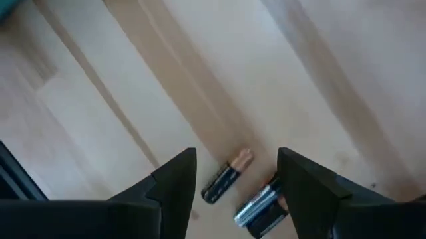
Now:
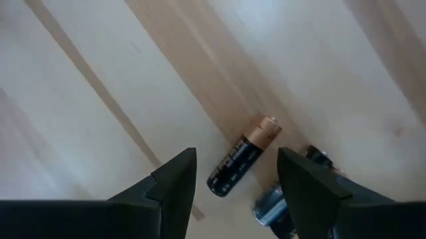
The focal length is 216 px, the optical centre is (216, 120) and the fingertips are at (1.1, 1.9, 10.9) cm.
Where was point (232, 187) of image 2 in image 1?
[218, 198]
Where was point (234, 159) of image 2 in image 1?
[220, 177]
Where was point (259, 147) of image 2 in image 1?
[238, 170]
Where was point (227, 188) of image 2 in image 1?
[215, 198]
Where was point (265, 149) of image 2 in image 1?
[242, 172]
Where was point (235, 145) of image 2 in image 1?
[222, 168]
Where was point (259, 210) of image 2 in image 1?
[238, 214]
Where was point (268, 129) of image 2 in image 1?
[244, 157]
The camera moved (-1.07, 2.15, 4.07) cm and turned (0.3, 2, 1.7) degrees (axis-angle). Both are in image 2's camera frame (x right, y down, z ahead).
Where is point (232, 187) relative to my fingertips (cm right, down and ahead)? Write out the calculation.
Match in image 1: (218, 198)
Lens distortion: small
Corrected for the turn = (218, 198) rotated by (-0.3, -2, -1.7) degrees = (213, 199)
Shift in x = 213 − 232 = -19 px
Pixels from centre = 213 − 216 = -3 px
Depth = (focal length × move right − pixels from centre × move ahead) ÷ shift = (216 × (-1.07) − (-3) × 4.07) ÷ (-19) = (-231.12 − (-12.21)) ÷ (-19) = -218.91 ÷ (-19) = 11.5 cm
Right of the camera = (x − centre x) × depth ÷ focal length = (232 − 216) × 11.5 ÷ 216 = 0.9 cm
Down from the camera = (y − centre y) × depth ÷ focal length = (187 − 120) × 11.5 ÷ 216 = 3.6 cm
From the fingertips = (right, down, depth) − fingertips = (0.9, 3.6, 11.5) − (1.1, 1.9, 10.9) = (-0.2, 1.7, 0.6) cm
Between the fingers? no
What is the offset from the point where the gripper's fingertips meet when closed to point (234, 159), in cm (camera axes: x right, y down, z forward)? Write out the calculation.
Match in image 1: (220, 177)
Lens distortion: small
Corrected for the turn = (220, 177) rotated by (-0.3, -2, -1.7) degrees = (214, 178)
Shift in x = 214 − 234 = -20 px
Pixels from centre = 214 − 216 = -2 px
Depth = (focal length × move right − pixels from centre × move ahead) ÷ shift = (216 × (-1.07) − (-2) × 4.07) ÷ (-20) = (-231.12 − (-8.14)) ÷ (-20) = -222.98 ÷ (-20) = 11.1 cm
Right of the camera = (x − centre x) × depth ÷ focal length = (234 − 216) × 11.1 ÷ 216 = 0.9 cm
Down from the camera = (y − centre y) × depth ÷ focal length = (159 − 120) × 11.1 ÷ 216 = 2.0 cm
From the fingertips = (right, down, depth) − fingertips = (0.9, 2.0, 11.1) − (1.1, 1.9, 10.9) = (-0.2, 0.1, 0.2) cm
Between the fingers? yes
